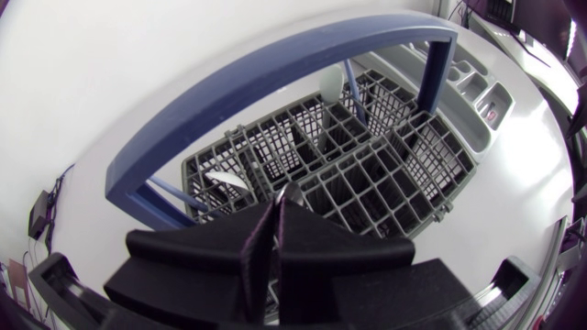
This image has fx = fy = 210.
Query: which of the surface at (333,35) and the surface at (332,95) does the camera see from farther away
Use a full sentence.
Result: Of the surface at (333,35) and the surface at (332,95), the more remote from the camera is the surface at (332,95).
Query: which of the surface at (285,17) and the surface at (127,267) does the camera see from farther away
Use a full sentence.
Result: Of the surface at (285,17) and the surface at (127,267), the more remote from the camera is the surface at (285,17).
Query: which of the surface at (413,122) and the surface at (212,49) does the camera see from farther away
Use a full sentence.
Result: Of the surface at (413,122) and the surface at (212,49), the more remote from the camera is the surface at (212,49).
Query: What is the depth value of the surface at (360,163)? Use a full sentence.
Result: The camera's distance to the surface at (360,163) comes out to 135 mm.
Query: How far would I have to move to get from the surface at (332,95) to the surface at (360,163) in a straight line? Use a full sentence.
Result: The distance from the surface at (332,95) to the surface at (360,163) is 69 mm.
